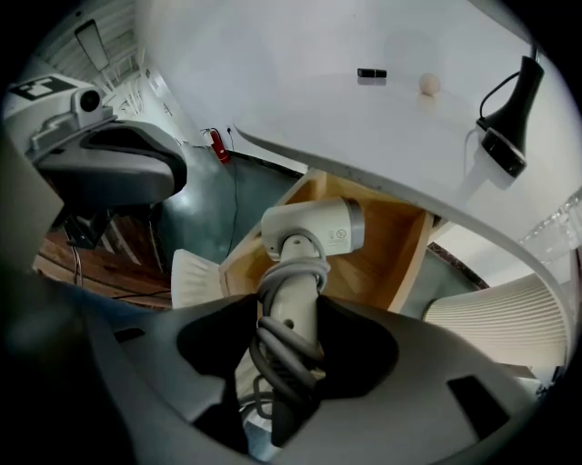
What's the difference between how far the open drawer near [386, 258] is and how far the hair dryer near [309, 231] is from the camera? 0.110m.
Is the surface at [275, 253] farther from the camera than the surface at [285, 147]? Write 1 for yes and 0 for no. 1
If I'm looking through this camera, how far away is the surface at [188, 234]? 1.227m.
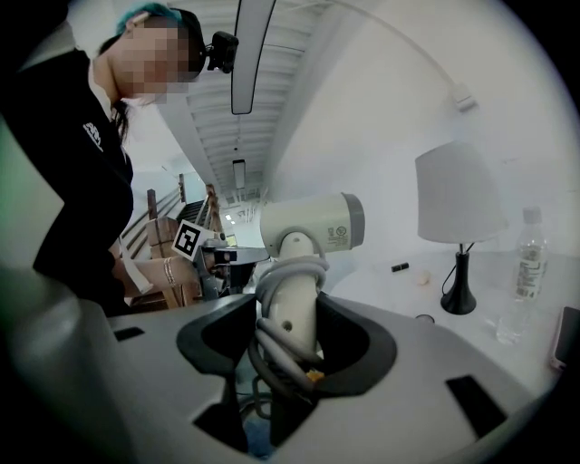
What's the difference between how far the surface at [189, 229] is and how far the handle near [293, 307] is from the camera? 0.142m.
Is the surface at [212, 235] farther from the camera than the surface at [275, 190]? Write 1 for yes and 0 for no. 0
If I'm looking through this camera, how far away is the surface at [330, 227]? 0.139m.
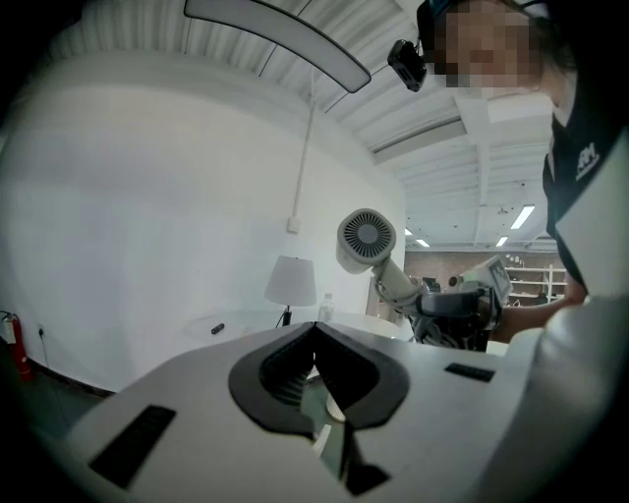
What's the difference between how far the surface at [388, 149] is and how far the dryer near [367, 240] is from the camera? 1.357m.
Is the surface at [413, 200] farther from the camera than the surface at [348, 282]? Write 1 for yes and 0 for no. 1
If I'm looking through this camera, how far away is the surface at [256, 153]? 0.849m.
